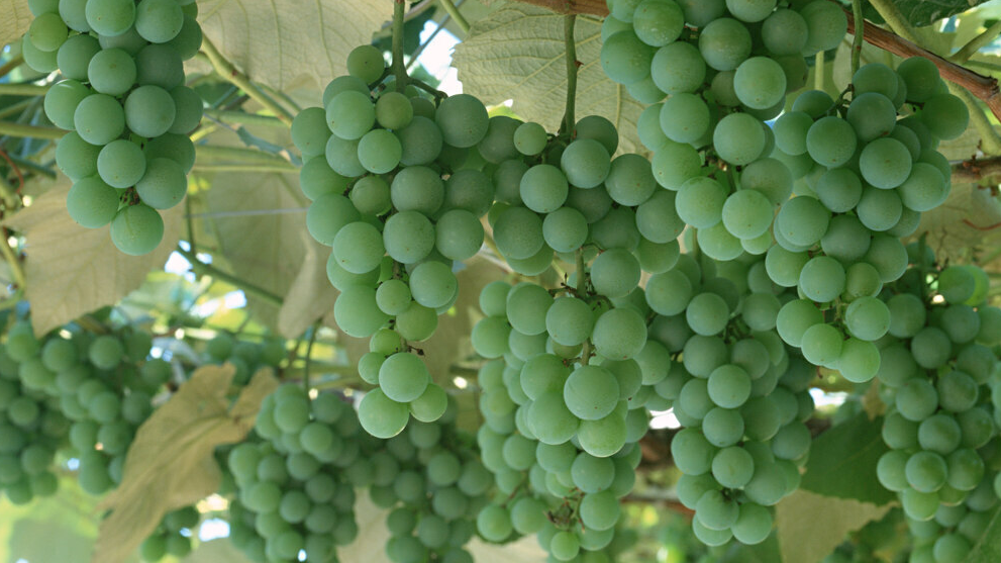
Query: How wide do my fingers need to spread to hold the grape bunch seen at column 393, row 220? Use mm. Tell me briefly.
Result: 64 mm wide.
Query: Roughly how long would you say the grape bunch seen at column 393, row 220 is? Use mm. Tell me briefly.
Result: Around 139 mm long.
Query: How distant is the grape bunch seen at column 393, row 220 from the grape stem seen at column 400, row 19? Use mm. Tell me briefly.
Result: Roughly 88 mm.
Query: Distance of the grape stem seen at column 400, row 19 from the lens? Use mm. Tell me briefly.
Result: About 553 mm from the camera.
